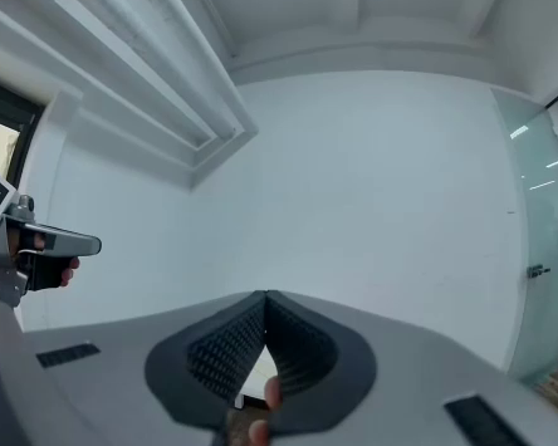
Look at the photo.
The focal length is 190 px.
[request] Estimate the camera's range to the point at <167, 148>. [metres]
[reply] 1.07
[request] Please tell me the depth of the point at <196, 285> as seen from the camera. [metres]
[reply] 1.27
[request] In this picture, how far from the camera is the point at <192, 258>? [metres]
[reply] 1.29
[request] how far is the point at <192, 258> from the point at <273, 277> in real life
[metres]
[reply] 0.59
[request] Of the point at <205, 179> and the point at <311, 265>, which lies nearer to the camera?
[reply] point at <311, 265>
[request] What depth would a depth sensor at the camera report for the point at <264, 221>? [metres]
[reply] 1.20
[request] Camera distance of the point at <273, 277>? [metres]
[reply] 1.17
